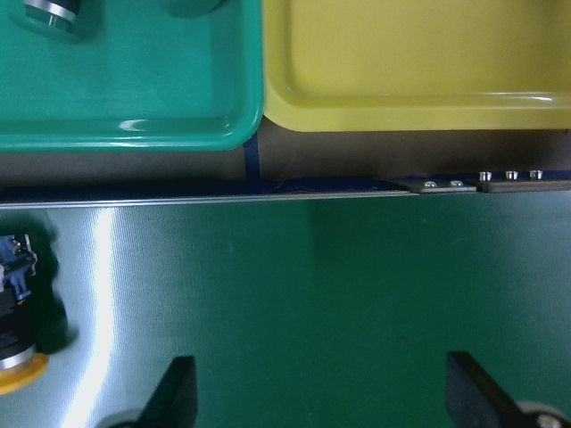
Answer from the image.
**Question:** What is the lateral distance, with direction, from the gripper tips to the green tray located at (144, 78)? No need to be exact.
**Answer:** left: 0.11 metres

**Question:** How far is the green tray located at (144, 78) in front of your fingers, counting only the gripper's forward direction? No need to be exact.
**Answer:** 0.13 metres

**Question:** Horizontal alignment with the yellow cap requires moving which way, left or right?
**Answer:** left

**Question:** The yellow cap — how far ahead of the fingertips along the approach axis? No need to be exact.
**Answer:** 0.05 metres

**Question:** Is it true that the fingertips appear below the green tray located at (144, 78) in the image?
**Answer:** yes

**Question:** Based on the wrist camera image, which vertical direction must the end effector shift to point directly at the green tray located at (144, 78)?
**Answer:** up

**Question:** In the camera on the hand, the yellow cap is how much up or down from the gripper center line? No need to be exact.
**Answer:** down: 0.03 metres

